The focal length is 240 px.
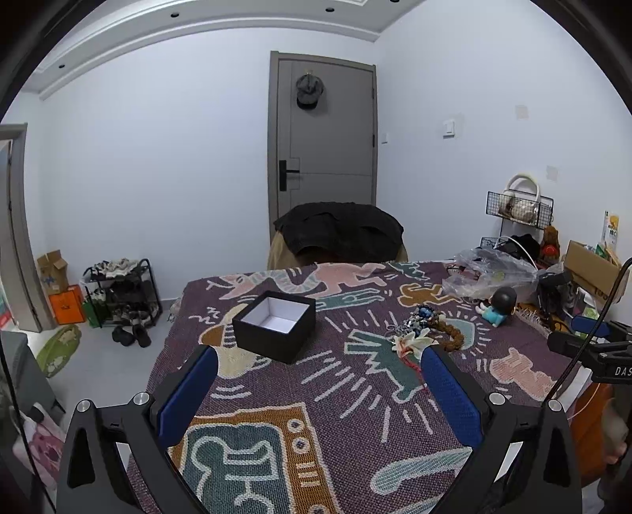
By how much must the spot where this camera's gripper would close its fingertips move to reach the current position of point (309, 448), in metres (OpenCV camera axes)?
(-0.009, 0.163, 0.096)

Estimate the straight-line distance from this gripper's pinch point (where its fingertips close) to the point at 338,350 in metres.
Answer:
0.284

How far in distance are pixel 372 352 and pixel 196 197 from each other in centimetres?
170.4

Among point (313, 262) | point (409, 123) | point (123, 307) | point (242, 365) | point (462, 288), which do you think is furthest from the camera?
point (123, 307)

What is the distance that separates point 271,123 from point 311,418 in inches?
71.98

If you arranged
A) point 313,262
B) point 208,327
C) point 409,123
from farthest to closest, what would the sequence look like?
1. point 409,123
2. point 313,262
3. point 208,327

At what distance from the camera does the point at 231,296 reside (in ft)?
1.860

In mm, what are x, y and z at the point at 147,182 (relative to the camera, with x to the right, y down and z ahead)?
(-1281, -699, 1402)

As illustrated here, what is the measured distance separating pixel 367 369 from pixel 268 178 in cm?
164.3

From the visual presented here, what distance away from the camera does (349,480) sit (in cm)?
18.7

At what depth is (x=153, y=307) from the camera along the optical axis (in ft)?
5.438

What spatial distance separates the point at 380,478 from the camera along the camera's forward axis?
0.186 m

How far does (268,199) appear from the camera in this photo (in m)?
1.751

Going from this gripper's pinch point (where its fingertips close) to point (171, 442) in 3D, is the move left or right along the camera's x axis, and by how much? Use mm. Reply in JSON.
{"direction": "left", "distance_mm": 51}

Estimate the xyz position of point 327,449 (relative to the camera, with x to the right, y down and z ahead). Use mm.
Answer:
(10, 198, 225)

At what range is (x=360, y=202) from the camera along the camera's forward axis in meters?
1.961

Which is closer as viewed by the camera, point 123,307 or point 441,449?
point 441,449

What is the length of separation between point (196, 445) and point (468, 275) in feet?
2.272

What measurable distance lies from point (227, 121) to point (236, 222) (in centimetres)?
79.0

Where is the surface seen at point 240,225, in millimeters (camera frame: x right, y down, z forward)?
(-590, -377, 1764)

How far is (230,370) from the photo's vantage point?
1.121 feet

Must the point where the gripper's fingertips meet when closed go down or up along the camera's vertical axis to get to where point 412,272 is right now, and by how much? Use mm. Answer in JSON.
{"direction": "up", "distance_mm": 43}

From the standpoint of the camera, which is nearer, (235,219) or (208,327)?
(208,327)

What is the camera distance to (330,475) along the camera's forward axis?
0.195 metres

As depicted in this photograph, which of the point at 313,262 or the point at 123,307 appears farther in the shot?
the point at 123,307

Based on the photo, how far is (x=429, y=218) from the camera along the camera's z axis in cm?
135.1

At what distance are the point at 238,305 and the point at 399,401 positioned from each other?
393mm
